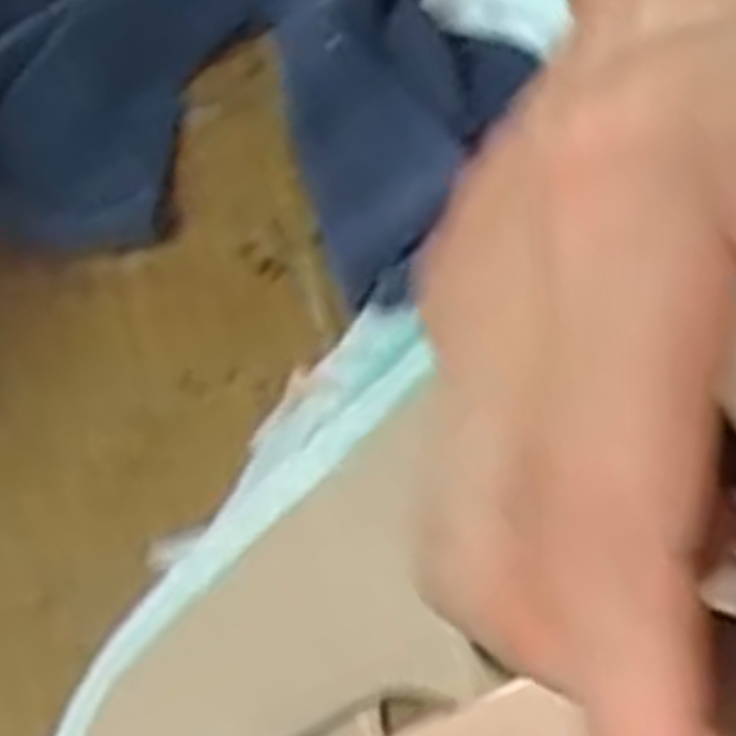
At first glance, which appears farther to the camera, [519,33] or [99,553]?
[519,33]

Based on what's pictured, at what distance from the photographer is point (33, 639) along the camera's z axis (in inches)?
12.92

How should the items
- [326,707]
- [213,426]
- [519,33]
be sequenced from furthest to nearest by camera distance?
[519,33] > [213,426] > [326,707]

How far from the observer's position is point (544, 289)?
0.641 ft

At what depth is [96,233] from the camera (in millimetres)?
381

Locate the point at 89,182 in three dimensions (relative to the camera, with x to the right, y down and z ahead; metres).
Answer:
(-0.068, -0.045, 0.387)

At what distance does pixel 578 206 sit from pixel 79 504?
180 mm

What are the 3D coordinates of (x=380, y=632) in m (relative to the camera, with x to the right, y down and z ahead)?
(0.002, 0.053, 0.315)

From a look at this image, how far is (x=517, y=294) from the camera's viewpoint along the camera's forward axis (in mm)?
198

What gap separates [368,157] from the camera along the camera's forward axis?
1.253ft

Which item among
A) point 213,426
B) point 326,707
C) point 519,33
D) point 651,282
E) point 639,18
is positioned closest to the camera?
point 651,282

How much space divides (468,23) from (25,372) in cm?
14.2

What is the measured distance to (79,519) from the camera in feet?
1.12

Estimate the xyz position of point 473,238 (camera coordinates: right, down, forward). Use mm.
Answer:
(14, -17, 204)

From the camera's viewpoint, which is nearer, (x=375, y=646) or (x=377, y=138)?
(x=375, y=646)

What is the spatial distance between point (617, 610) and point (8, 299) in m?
0.23

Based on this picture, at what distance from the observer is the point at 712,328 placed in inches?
7.42

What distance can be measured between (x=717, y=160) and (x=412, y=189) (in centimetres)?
18.1

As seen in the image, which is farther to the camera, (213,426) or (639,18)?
(213,426)

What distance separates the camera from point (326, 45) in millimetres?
391

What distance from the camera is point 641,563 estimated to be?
184 mm

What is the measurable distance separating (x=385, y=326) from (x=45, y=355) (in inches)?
3.09

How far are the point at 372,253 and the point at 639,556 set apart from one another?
18.8 cm
